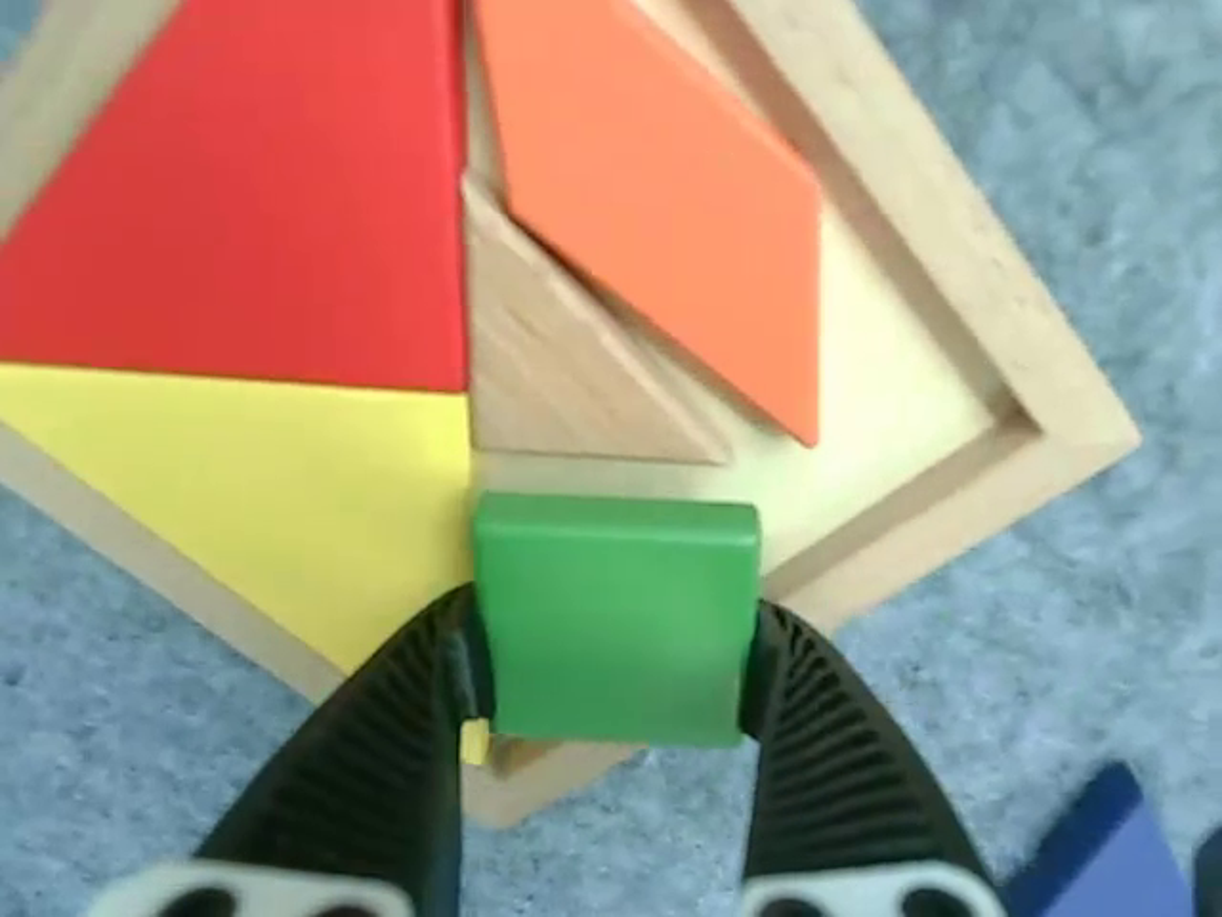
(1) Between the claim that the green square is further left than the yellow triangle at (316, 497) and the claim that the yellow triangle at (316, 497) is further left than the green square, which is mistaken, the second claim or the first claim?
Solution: the first claim
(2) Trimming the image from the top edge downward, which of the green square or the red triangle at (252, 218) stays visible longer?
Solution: the green square
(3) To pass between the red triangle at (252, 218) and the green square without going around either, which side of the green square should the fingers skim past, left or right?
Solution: left
